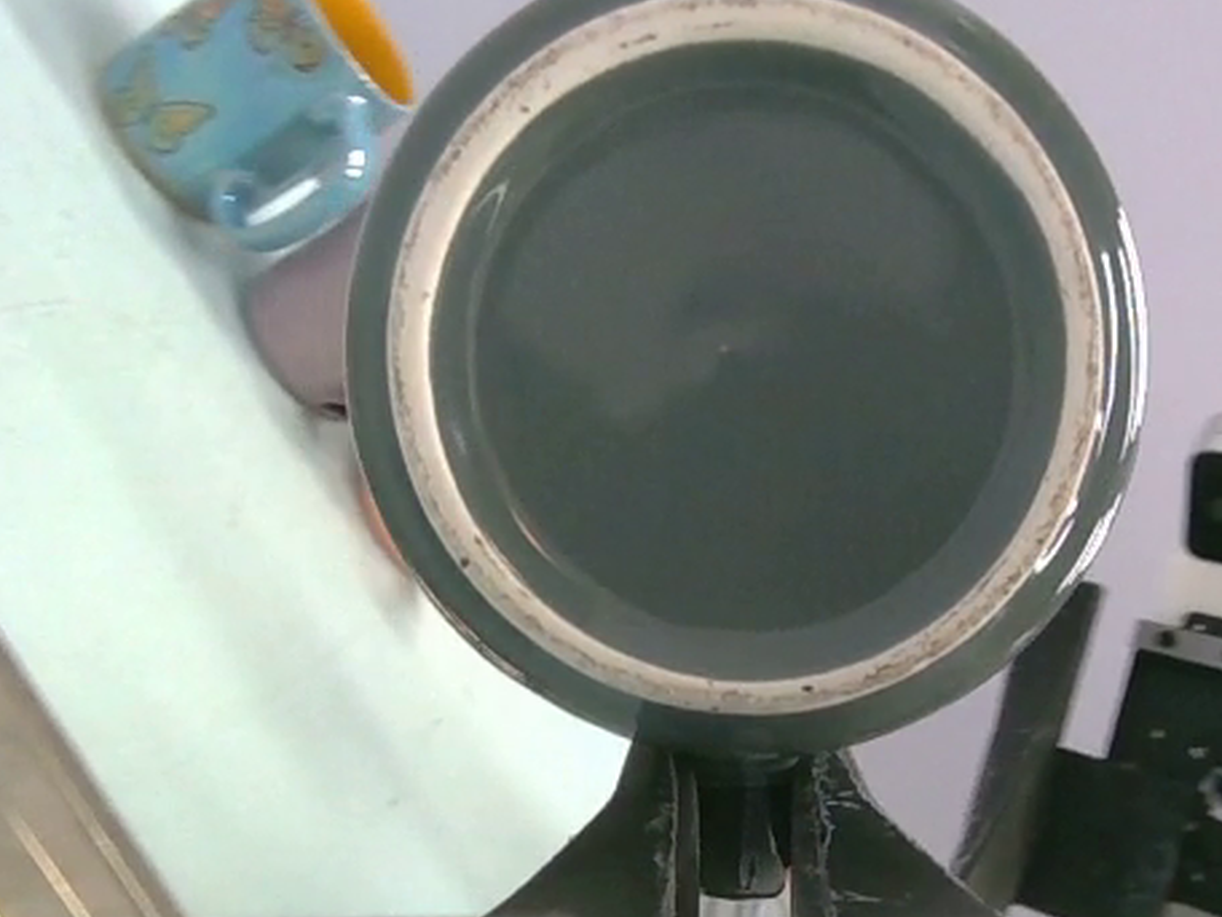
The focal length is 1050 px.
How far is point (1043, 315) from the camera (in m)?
0.105
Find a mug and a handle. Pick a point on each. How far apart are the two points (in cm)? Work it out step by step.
Mug: pixel (253, 103), depth ≈ 46.1 cm
Handle: pixel (341, 148), depth ≈ 47.1 cm
Gap across the image ≈ 3.9 cm
Depth gap = 47.1 - 46.1 = 1.0 cm
Total distance = √(gap across the image² + depth gap²) = √(3.9² + 1.0²) = 4.0 cm
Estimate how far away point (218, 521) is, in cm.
42.2
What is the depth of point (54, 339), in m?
0.383
